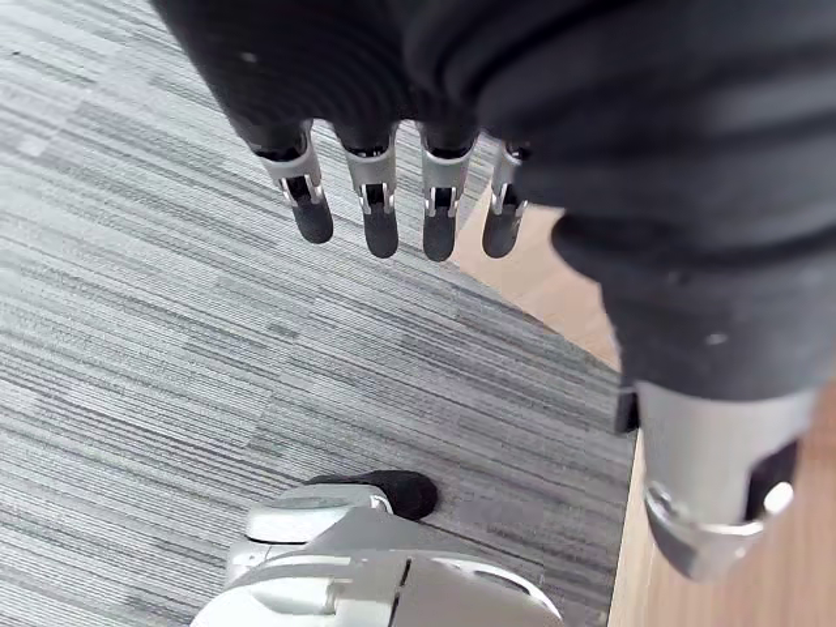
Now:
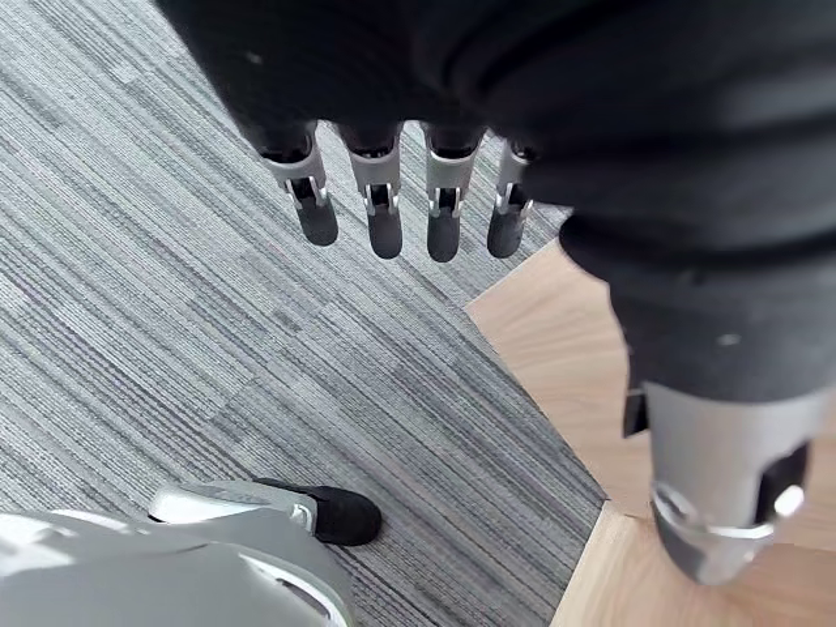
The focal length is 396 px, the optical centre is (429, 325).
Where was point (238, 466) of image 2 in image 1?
[289, 478]
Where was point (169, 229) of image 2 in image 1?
[138, 283]
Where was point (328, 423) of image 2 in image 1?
[357, 412]
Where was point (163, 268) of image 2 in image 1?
[148, 322]
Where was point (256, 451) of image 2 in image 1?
[300, 459]
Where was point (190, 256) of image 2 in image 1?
[168, 302]
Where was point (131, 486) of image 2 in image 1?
[199, 528]
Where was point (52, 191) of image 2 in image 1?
[14, 286]
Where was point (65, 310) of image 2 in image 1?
[75, 393]
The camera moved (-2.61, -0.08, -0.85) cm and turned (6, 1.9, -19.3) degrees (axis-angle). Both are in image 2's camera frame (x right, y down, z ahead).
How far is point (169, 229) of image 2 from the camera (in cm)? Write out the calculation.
Same point in image 1: (138, 283)
Lens distortion: small
With the camera's turn undone = (138, 283) rotated by (-6, -1.9, 19.3) degrees = (147, 227)
Disparity in x = 147 - 169 = -22 px
Pixels from centre = 147 - 429 = -282 px
Depth = (focal length * move right - pixels from centre * move ahead) / disparity = (396 * (-2.61) - (-282) * (-0.85)) / (-22) = (-1033.56 - 239.7) / (-22) = -1273.26 / (-22) = 57.9 cm
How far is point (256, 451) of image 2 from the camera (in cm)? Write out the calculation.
Same point in image 1: (300, 459)
Lens distortion: small
With the camera's turn undone = (300, 459) rotated by (-6, -1.9, 19.3) degrees = (234, 452)
Disparity in x = 234 - 256 = -22 px
Pixels from centre = 234 - 429 = -195 px
Depth = (focal length * move right - pixels from centre * move ahead) / disparity = (396 * (-2.61) - (-195) * (-0.85)) / (-22) = (-1033.56 - 165.75) / (-22) = -1199.31 / (-22) = 54.5 cm
